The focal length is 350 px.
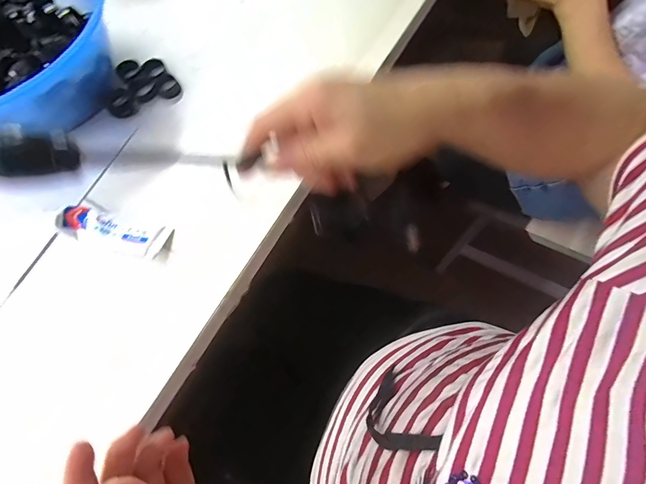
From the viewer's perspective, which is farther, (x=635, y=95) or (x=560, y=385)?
(x=635, y=95)

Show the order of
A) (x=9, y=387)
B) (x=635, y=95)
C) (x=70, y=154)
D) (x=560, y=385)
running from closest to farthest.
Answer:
(x=70, y=154), (x=560, y=385), (x=635, y=95), (x=9, y=387)

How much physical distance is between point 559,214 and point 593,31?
287mm

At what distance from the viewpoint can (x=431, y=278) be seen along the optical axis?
108.4 cm

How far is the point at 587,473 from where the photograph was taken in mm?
187

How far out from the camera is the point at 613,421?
18.9 cm

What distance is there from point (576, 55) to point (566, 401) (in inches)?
18.18

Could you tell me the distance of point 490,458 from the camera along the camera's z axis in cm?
22.1

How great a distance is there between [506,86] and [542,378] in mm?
189

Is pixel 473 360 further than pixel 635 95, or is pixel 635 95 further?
pixel 473 360

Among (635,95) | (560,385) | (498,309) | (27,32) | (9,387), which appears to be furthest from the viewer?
(498,309)

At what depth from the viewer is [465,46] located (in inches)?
30.23

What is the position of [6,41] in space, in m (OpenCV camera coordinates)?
(-0.334, -0.212, 0.364)

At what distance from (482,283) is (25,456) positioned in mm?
1013

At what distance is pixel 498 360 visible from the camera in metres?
0.26

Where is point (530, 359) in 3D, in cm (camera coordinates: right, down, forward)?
(14.3, 8.1, 23.8)

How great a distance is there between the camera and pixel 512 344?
0.865ft

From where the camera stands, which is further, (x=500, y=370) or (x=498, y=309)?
(x=498, y=309)

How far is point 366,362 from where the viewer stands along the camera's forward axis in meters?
0.43

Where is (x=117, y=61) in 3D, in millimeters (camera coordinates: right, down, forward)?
(-250, -220, 420)

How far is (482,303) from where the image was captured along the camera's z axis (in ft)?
3.36

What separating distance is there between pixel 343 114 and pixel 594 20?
0.45 meters
